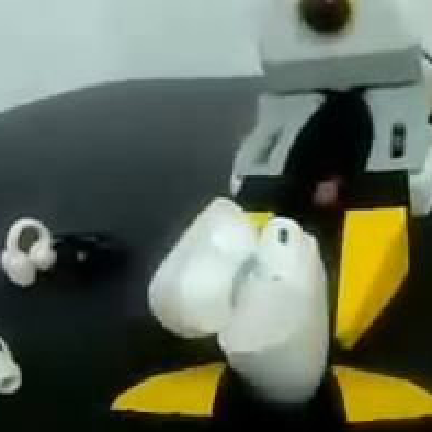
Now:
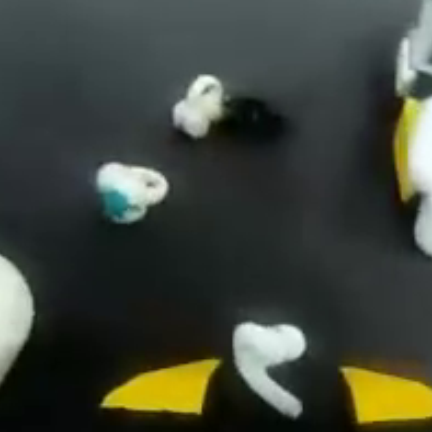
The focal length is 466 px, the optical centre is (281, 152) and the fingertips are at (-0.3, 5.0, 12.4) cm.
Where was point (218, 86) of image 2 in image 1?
[43, 230]
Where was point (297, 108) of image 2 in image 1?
[142, 241]
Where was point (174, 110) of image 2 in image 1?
[0, 260]
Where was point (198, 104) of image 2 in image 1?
[20, 250]
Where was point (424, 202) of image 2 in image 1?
[218, 337]
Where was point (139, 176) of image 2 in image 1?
out of view
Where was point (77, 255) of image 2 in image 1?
out of view
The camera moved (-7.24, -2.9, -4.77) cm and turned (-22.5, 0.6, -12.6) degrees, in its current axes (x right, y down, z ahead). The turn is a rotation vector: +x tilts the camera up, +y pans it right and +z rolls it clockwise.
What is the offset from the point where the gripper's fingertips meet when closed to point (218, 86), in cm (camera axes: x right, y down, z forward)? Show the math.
Match in image 1: (43, 230)
Lens distortion: too large to triangulate
Estimated depth ~ 22.7 cm
Right of the camera = (x - centre x) * depth / focal length = (218 - 281) * 22.7 / 466 = -3.1 cm
Down from the camera = (y - centre y) * depth / focal length = (86 - 152) * 22.7 / 466 = -3.2 cm
Offset = (right, down, depth) - fingertips = (-3.1, -3.2, 22.7) - (-0.3, 5.0, 12.4) = (-2.8, -8.2, 10.3) cm
Would the fingertips close on that exact spot? no
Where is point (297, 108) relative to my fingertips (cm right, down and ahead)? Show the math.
Match in image 1: (142, 241)
Lens distortion: small
Corrected for the turn = (142, 241) rotated by (22.5, -0.6, 12.6) degrees = (139, 23)
Shift in x = 139 - 297 = -158 px
Pixels from centre = 139 - 281 = -142 px
Depth = (focal length * move right - pixels from centre * move ahead) / shift = (466 * (-7.24) - (-142) * (-4.77)) / (-158) = (-3373.84 - 677.34) / (-158) = -4051.18 / (-158) = 25.6 cm
Right of the camera = (x - centre x) * depth / focal length = (297 - 281) * 25.6 / 466 = 0.9 cm
Down from the camera = (y - centre y) * depth / focal length = (108 - 152) * 25.6 / 466 = -2.4 cm
Offset = (right, down, depth) - fingertips = (0.9, -2.4, 25.6) - (-0.3, 5.0, 12.4) = (1.2, -7.4, 13.2) cm
Would the fingertips close on that exact spot? no
